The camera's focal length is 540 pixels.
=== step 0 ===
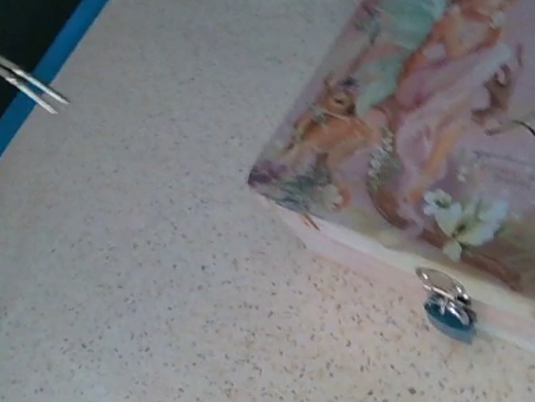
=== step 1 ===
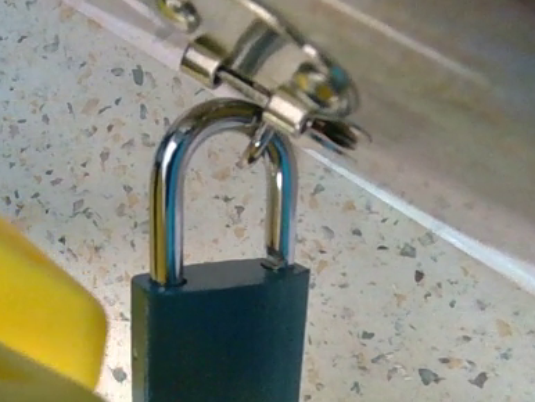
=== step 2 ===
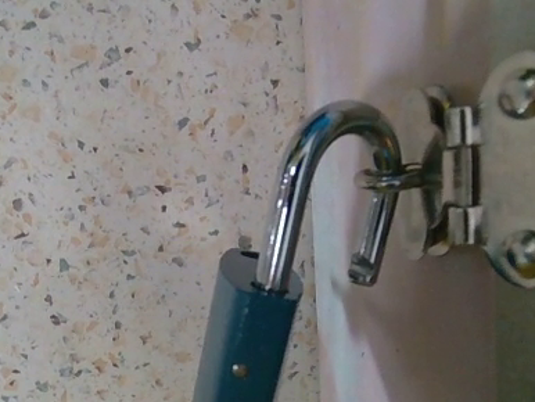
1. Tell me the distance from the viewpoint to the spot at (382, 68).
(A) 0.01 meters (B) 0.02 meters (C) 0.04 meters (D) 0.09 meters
D
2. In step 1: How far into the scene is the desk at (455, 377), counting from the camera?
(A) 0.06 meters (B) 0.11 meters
B
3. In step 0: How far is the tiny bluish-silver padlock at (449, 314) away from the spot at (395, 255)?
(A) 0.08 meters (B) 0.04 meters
B
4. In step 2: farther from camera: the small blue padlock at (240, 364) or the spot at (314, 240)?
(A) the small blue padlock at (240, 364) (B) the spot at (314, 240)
B
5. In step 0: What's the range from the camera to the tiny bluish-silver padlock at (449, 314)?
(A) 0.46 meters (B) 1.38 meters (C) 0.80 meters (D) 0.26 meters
D
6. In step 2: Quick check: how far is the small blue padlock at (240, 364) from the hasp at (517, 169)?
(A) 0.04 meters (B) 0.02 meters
A
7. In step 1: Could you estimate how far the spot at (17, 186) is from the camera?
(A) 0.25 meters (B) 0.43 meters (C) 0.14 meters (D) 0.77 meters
C
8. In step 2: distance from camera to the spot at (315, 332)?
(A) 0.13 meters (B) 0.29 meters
A
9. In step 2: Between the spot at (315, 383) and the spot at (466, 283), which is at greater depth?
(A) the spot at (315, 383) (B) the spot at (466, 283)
A
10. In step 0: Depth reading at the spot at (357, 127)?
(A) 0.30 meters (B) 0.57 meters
A
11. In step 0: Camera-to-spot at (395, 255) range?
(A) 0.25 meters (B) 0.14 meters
A
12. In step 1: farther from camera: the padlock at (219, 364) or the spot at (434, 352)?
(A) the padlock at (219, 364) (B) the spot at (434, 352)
B
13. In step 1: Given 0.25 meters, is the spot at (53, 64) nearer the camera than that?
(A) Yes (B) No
A
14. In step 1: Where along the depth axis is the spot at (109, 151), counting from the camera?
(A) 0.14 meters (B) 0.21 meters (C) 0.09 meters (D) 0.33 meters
A
